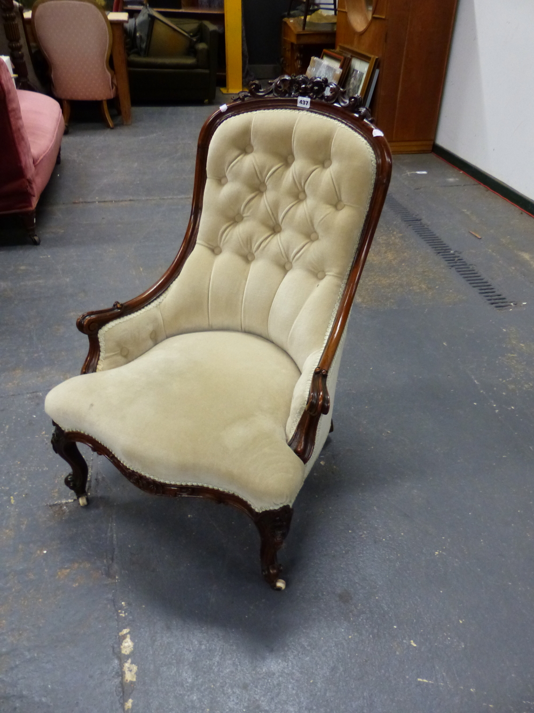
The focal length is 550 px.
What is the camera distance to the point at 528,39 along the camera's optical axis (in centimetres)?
321

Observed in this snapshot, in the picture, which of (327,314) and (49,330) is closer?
(327,314)

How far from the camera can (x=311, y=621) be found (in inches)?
51.4

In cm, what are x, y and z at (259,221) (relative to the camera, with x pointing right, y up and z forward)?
(-2, 38, 155)

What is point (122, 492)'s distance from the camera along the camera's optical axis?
1.61m

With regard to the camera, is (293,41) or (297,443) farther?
(293,41)

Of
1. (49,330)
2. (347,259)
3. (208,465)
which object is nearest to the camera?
(208,465)

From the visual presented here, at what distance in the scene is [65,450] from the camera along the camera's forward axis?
1.45 m

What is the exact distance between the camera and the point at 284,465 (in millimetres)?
1176

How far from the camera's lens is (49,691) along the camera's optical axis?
3.85ft

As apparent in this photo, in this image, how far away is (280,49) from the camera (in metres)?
6.45

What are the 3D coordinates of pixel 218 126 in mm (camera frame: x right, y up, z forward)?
(-133, 623, 1504)

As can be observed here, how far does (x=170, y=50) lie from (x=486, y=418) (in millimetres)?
4992

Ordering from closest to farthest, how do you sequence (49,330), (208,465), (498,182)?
(208,465) < (49,330) < (498,182)

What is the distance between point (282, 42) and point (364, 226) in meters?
5.54

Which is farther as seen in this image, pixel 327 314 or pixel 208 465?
pixel 327 314

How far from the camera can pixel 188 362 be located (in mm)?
1441

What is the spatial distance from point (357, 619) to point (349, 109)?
1.23 m

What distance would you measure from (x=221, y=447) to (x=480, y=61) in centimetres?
360

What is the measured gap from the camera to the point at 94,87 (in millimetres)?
4633

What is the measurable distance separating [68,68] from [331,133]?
13.2 feet

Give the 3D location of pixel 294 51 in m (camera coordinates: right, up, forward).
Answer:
(0.27, 2.96, 5.37)

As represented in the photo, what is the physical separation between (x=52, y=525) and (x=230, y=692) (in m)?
0.66
